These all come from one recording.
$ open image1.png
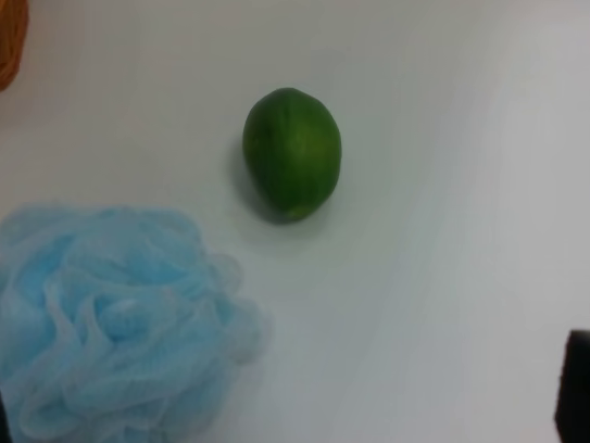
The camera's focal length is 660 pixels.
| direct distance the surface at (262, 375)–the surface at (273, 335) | 2cm |
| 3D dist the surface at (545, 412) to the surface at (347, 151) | 17cm |
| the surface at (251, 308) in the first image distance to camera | 31cm |
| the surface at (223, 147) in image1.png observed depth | 37cm |
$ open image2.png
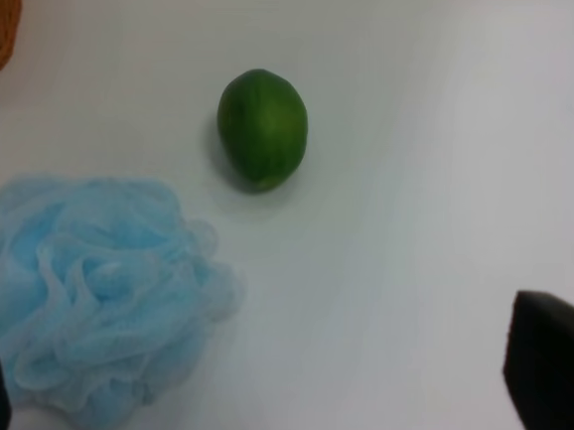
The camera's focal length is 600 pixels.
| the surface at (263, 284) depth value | 32cm |
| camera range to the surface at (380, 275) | 33cm |
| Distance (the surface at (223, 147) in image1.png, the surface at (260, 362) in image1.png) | 13cm |
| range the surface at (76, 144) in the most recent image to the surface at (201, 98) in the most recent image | 8cm |
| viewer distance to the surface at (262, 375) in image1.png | 30cm |
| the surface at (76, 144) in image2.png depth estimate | 36cm |
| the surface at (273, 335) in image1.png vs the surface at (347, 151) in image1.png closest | the surface at (273, 335) in image1.png |
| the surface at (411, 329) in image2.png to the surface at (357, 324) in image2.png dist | 3cm |
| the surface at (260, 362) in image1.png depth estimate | 30cm |
